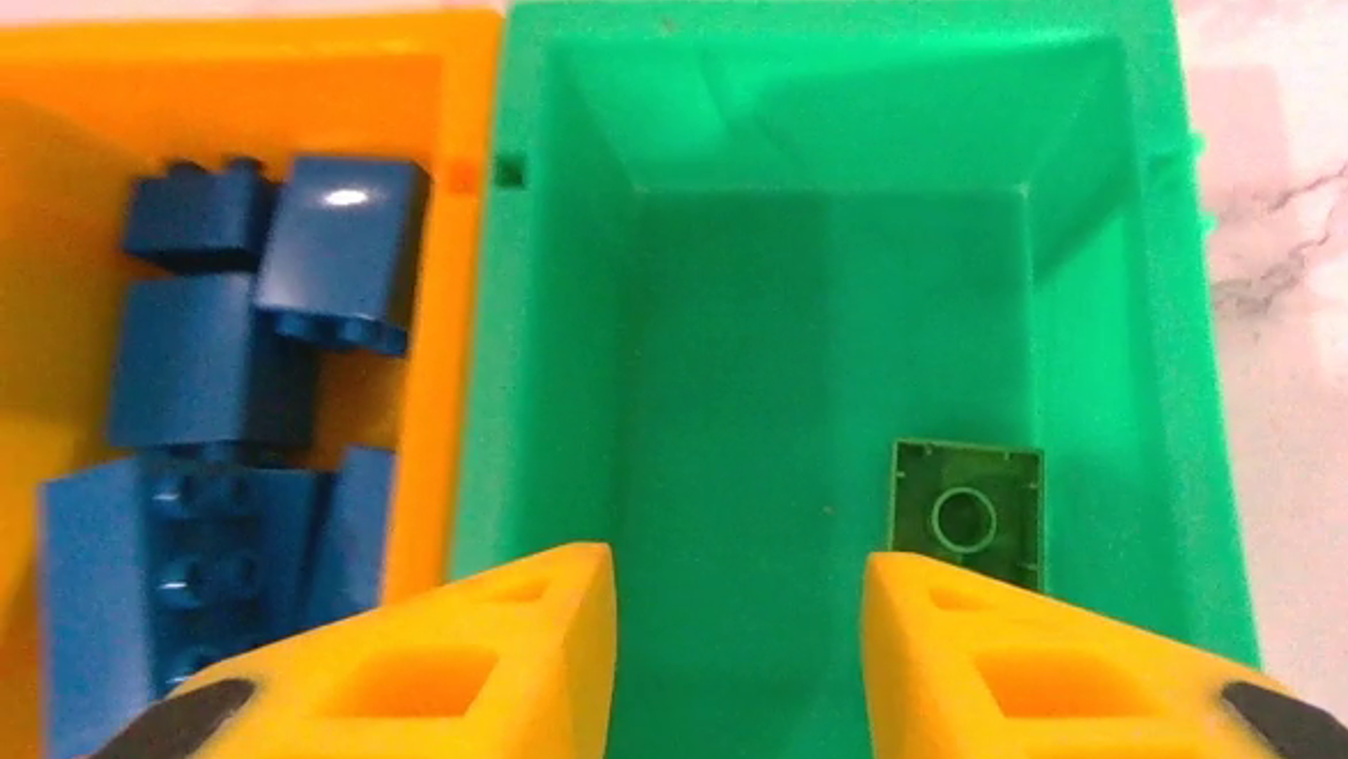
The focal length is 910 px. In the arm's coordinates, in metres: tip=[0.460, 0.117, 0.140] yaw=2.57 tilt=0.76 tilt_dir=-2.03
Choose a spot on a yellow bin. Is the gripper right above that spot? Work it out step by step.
Yellow bin: at (104, 102)
Spot straight below the gripper: (800, 573)
Error right in the picture ~ -0.142 m
Error up in the picture ~ 0.094 m
Picture right, in the arm's axes = (cos(yaw), sin(yaw)) = (cos(2.57), sin(2.57)) = (-0.841, 0.541)
Picture up, in the arm's axes = (-sin(yaw), cos(yaw)) = (-0.541, -0.841)
Move = error right * picture right + error up * picture up = -0.142 * (-0.841, 0.541) + 0.094 * (-0.541, -0.841) = (0.069, -0.156) m
New position = tip + move = (0.460, 0.117) + (0.069, -0.156) = (0.529, -0.039) m
Length of the move = sqrt(0.069**2 + (-0.156)**2) = 0.171 m
Lined up (within 0.02 m)? 0.171 >= 0.02, so no
